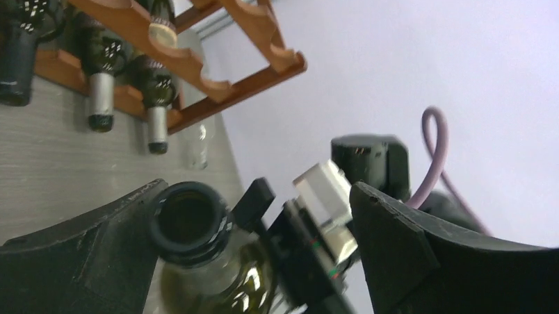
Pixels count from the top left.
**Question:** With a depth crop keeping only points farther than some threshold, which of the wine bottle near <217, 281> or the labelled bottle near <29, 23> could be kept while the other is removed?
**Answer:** the labelled bottle

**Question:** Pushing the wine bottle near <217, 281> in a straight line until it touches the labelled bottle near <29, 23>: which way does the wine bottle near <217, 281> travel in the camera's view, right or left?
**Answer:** left

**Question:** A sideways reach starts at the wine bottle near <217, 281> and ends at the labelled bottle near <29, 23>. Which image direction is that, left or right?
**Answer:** left

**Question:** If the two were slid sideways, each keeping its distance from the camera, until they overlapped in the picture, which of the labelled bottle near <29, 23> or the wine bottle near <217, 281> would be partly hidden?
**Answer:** the labelled bottle

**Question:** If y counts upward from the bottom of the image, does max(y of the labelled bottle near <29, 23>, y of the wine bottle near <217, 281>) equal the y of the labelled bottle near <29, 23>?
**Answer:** yes

